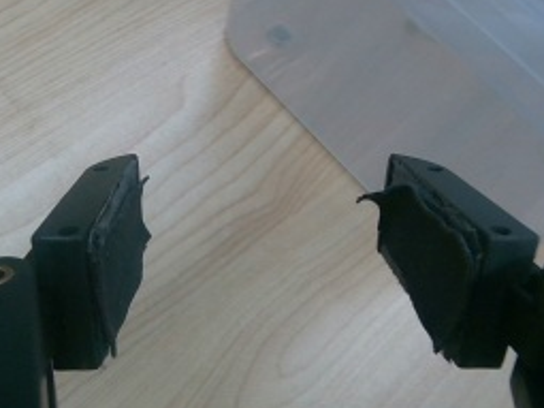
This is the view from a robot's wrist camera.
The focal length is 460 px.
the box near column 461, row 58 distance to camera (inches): 5.2
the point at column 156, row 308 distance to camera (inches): 7.1
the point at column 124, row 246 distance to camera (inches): 3.4
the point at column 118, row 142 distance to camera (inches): 8.0
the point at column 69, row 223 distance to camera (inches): 3.0
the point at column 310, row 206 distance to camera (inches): 8.3
